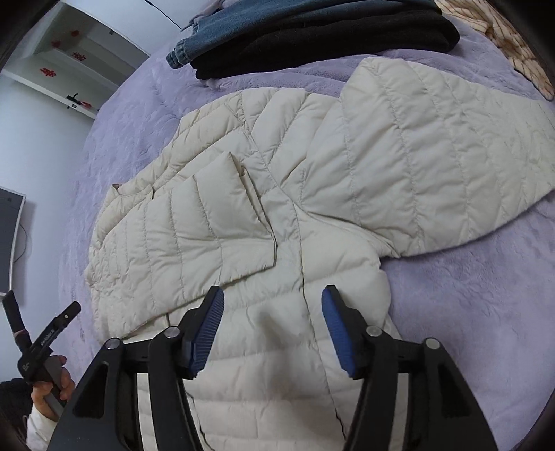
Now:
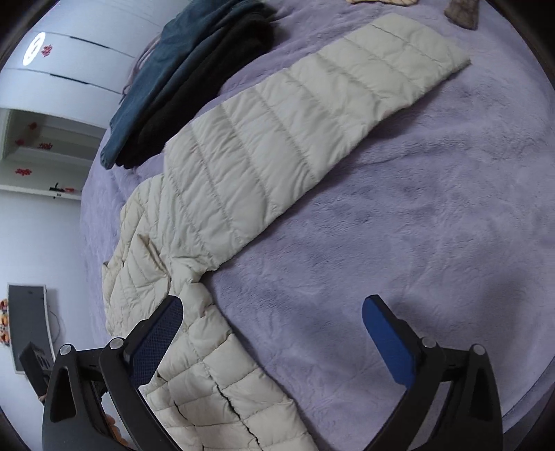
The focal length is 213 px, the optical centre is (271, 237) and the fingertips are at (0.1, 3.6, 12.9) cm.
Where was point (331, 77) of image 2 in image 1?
[528, 128]
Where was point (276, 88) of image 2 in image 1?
[489, 101]
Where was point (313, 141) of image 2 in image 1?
[526, 173]
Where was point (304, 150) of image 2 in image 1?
[522, 176]
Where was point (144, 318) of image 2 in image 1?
[190, 296]
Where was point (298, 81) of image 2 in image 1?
[502, 108]
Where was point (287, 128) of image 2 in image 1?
[509, 147]
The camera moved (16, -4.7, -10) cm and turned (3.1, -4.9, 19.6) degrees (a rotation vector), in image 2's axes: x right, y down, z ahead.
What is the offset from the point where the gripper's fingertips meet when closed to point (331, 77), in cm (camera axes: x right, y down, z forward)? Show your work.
In image 1: (528, 128)
Lens distortion: too large to triangulate
Estimated depth ≈ 14.6 cm
Right of the camera ≈ 5.5 cm
Down from the camera ≈ -14.4 cm
Offset = (right, down, depth) − fingertips = (5.5, -14.4, 14.6) − (0.1, 3.6, 12.9) = (5.4, -18.0, 1.7) cm
Between the fingers? no
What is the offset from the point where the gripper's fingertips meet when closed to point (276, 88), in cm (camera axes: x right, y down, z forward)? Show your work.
In image 1: (489, 101)
Lens distortion: too large to triangulate
Estimated depth ≈ 17.8 cm
Right of the camera ≈ 0.6 cm
Down from the camera ≈ -15.2 cm
Offset = (right, down, depth) − fingertips = (0.6, -15.2, 17.8) − (0.1, 3.6, 12.9) = (0.5, -18.8, 4.9) cm
Between the fingers? no
